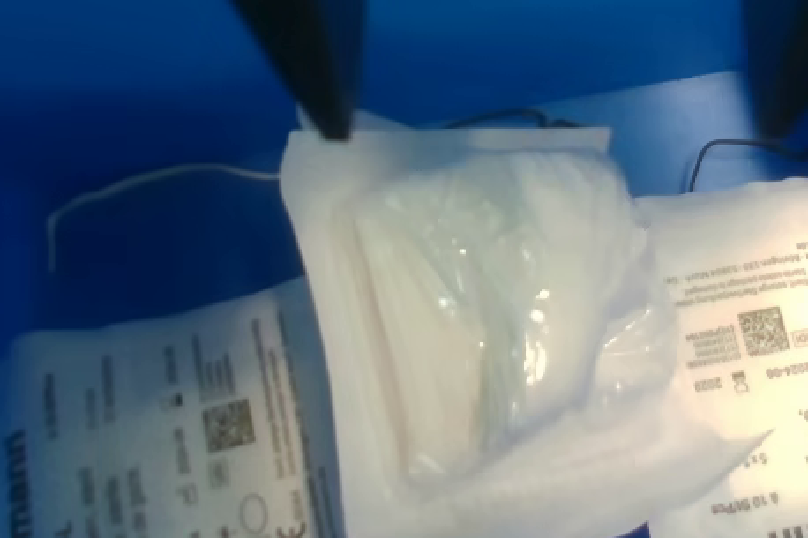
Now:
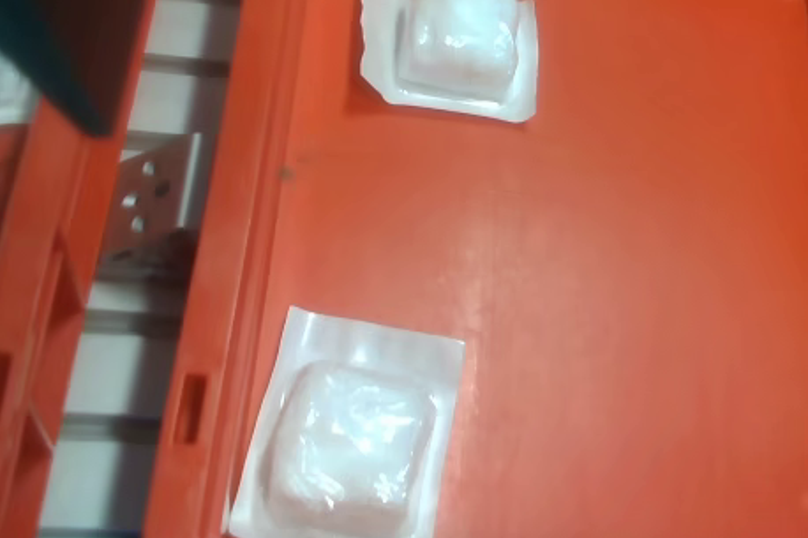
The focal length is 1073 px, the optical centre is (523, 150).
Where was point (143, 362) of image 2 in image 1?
out of view
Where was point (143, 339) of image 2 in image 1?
out of view
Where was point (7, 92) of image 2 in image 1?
out of view
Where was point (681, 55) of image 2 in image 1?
out of view
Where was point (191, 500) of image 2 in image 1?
out of view
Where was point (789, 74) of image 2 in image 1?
out of view
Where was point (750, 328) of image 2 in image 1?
out of view
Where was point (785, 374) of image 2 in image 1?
out of view
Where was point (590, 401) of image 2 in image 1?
out of view
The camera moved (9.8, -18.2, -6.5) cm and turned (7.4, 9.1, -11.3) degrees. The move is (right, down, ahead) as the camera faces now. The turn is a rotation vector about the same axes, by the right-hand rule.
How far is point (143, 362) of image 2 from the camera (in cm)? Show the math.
Match in image 1: out of view, so can't triangulate
Depth ≈ 39.7 cm
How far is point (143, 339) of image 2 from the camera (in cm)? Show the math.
Match in image 1: out of view, so can't triangulate
Depth ≈ 40.2 cm
